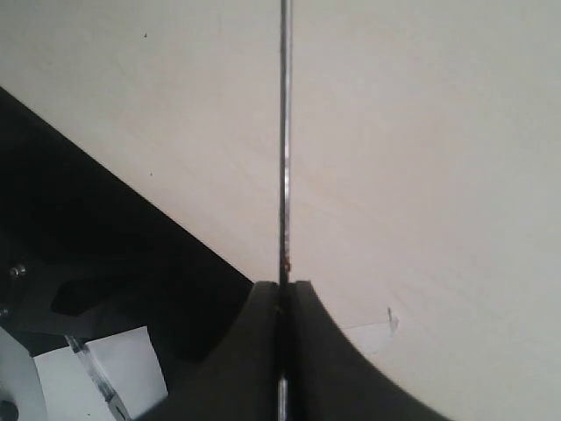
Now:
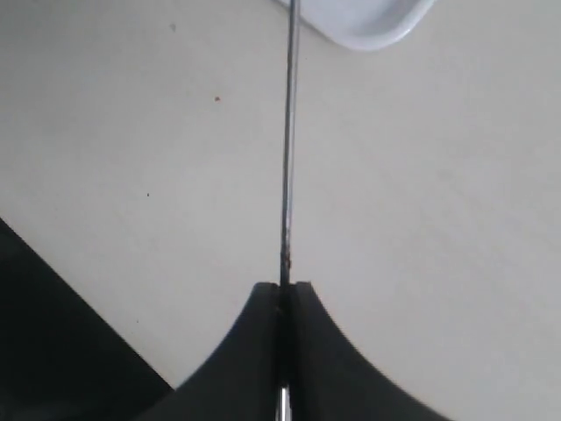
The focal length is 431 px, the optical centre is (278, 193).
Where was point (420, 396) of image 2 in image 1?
[447, 223]
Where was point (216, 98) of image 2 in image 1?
out of view
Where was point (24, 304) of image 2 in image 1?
[31, 170]
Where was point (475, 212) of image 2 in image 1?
[519, 12]
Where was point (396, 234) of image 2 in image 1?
[426, 49]
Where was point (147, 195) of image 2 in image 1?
[143, 35]
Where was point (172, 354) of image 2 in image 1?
[188, 206]
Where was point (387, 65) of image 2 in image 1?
out of view
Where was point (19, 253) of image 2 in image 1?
[17, 117]
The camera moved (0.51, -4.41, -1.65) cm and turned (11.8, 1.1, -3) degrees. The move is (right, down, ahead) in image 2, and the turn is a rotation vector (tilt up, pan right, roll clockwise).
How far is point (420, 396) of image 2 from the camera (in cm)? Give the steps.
Same point in image 1: (447, 223)
Lens distortion: small
Without the rotation = (447, 223) rotated by (-11.8, -1.1, 3) degrees = (440, 323)
Shift in y = 323 - 396 = -73 px
Pixels from centre = 323 - 193 = 130 px
Depth = (focal length * move down - pixels from centre * move ahead) / shift = (431 * (-4.41) - 130 * (-1.65)) / (-73) = (-1900.71 - (-214.5)) / (-73) = -1686.21 / (-73) = 23.1 cm
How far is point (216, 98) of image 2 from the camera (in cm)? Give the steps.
Same point in image 1: out of view, so can't triangulate
Estimated depth ≈ 26.9 cm
